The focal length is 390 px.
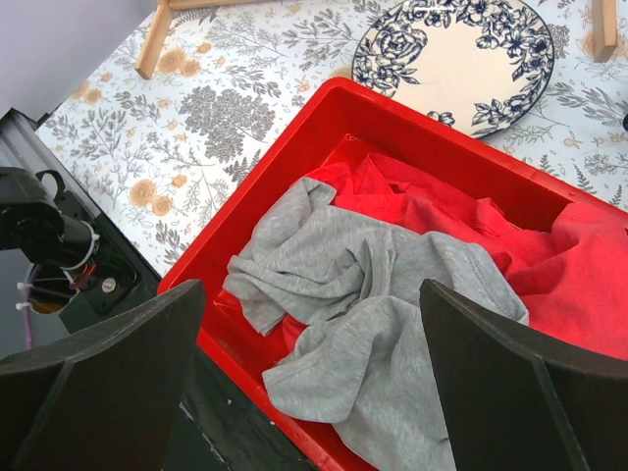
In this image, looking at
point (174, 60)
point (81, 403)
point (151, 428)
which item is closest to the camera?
point (81, 403)

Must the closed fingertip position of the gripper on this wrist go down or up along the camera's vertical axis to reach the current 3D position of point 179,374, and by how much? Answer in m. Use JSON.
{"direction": "down", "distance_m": 0.024}

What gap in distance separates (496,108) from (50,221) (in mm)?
496

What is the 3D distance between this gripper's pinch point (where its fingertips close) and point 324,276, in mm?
200

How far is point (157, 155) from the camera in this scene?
530 millimetres

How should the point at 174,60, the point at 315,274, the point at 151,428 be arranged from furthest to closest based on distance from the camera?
1. the point at 174,60
2. the point at 315,274
3. the point at 151,428

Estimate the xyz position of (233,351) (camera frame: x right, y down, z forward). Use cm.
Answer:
(-7.4, 10.1, 34.8)

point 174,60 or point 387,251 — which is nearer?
point 387,251

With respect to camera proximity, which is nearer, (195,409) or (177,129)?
(195,409)

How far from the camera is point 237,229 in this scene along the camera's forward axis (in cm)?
39.8

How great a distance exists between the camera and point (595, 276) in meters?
0.22

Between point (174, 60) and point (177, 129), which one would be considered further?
point (174, 60)

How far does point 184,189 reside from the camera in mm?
499

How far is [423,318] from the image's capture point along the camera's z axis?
0.14 meters

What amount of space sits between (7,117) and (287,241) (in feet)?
1.96

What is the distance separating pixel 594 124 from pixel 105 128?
63.1 cm

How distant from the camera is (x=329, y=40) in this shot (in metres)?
0.52

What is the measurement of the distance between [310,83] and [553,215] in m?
0.33

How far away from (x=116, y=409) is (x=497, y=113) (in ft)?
1.45

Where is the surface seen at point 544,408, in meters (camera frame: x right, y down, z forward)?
(0.041, 0.030, 0.068)

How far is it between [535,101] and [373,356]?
0.31m

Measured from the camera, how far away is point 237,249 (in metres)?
0.42

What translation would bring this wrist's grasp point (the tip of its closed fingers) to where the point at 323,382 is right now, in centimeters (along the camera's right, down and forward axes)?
(0.8, 8.1, 12.1)

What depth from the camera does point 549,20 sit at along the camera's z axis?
1.454 ft

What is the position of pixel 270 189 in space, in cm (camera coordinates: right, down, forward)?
(-4.6, -5.2, 40.6)

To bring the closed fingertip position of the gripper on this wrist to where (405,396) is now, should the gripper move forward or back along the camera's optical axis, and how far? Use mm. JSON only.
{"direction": "forward", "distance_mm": 105}

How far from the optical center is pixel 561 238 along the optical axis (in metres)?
0.25
